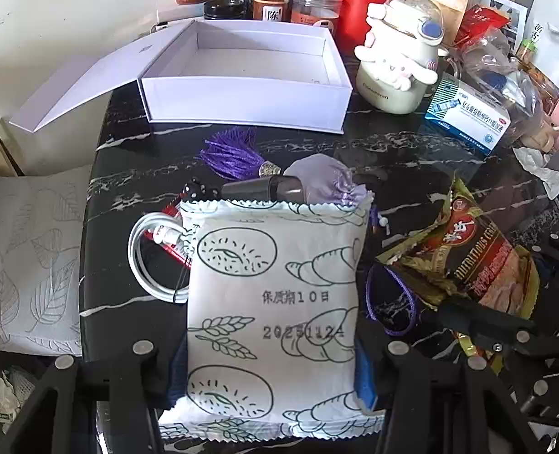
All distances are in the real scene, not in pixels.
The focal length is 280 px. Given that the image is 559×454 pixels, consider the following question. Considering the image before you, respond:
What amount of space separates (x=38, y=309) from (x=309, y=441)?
0.575 m

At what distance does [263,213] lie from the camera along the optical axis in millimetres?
106

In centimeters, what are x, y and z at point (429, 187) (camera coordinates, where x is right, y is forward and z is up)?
(16.5, 27.3, 4.2)

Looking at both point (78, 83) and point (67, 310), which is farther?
point (67, 310)

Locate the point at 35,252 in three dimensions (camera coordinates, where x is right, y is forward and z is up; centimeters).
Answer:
(-55.9, 45.9, -6.5)

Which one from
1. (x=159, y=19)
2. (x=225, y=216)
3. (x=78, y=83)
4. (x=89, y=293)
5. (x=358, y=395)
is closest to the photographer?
(x=358, y=395)

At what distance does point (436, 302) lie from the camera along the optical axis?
0.124 m

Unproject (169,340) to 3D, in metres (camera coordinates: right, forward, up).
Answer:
(-0.035, 0.080, -0.037)

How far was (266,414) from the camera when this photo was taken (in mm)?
75

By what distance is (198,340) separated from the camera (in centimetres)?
8.3

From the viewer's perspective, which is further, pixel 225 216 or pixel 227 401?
pixel 225 216

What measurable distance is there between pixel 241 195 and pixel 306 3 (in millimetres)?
380

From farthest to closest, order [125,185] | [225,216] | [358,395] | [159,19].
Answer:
[159,19], [125,185], [225,216], [358,395]

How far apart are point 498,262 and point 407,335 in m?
0.100

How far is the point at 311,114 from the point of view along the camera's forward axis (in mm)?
281

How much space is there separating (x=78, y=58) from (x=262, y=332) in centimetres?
60.0

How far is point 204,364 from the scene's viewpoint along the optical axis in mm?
80

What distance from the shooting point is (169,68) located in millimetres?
305

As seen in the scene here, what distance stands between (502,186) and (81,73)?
717mm

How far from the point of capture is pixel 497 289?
10.5 centimetres

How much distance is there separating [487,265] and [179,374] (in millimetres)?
142

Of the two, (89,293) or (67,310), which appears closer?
(89,293)

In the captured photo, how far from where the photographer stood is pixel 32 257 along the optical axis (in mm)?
449
